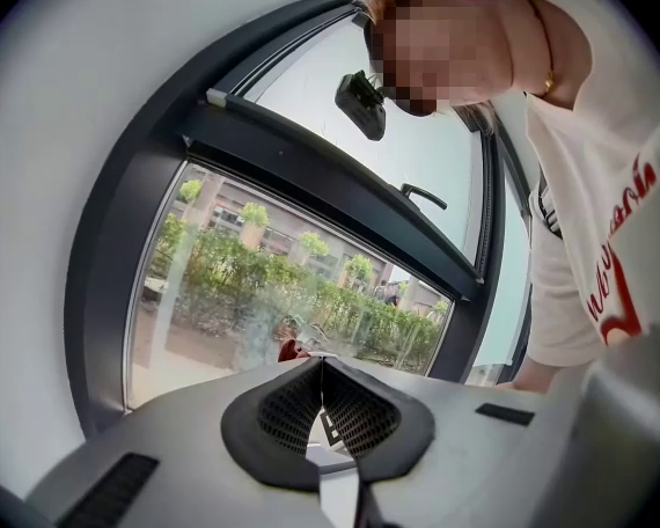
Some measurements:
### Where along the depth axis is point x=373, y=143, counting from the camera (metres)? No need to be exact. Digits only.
0.38

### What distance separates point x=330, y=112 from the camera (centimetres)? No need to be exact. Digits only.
33

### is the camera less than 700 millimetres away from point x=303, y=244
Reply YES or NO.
YES.

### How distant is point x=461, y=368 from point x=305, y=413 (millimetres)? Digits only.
624

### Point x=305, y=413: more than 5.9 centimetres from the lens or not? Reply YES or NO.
YES.

